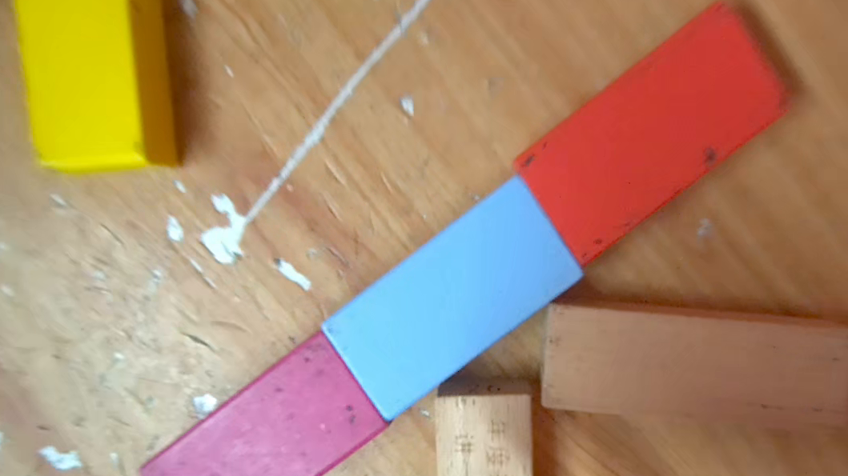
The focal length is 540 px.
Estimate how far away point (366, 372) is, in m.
0.135
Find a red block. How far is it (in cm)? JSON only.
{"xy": [701, 97], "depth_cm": 12.7}
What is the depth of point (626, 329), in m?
0.133
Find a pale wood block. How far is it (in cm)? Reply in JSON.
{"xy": [481, 410], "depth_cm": 13.6}
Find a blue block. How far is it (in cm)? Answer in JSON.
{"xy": [492, 270], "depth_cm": 13.2}
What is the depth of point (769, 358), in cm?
13.2
